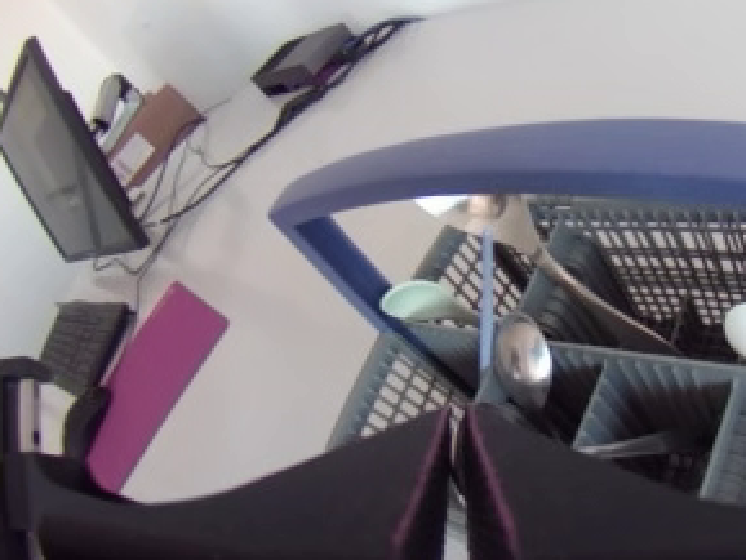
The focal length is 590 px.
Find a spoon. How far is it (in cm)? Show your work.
Pixel: (416, 300)
Endpoints: (383, 299), (463, 302)
Apparent span = √((463 - 383)² + (302 - 299)²) = 80 px
Real span ≈ 3.7 cm
Distance from the camera = focal length × real span / apparent span = 590 × 3.7 / 80 = 27.3 cm
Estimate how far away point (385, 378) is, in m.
0.277
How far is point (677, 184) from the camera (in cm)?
11.0
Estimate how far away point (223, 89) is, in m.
1.688
